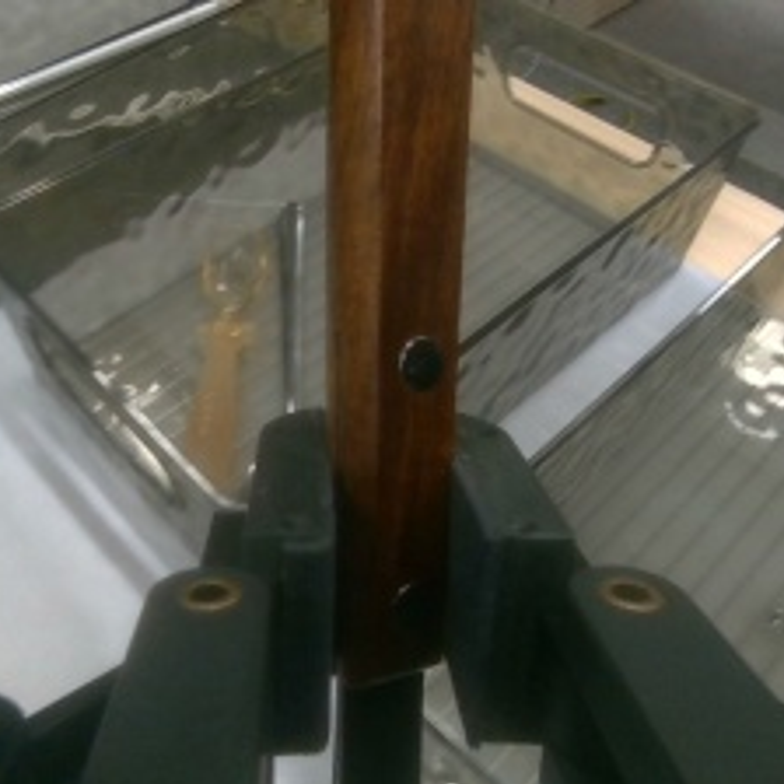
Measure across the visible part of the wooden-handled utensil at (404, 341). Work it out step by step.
Physical size ≈ 1.3 cm
Opposite edges: (330, 341), (456, 341)
Size in the image = 456 - 330 = 126 px
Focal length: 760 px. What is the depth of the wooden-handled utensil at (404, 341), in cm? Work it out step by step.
Distance = focal length · physical size / size in the image = 760 · 1.3 / 126 = 7.8 cm
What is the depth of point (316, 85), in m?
0.33
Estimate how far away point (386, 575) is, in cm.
8.3
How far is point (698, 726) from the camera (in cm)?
5.2
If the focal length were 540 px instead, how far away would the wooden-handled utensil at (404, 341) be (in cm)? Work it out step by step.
Distance = focal length · physical size / size in the image = 540 · 1.3 / 126 = 5.6 cm
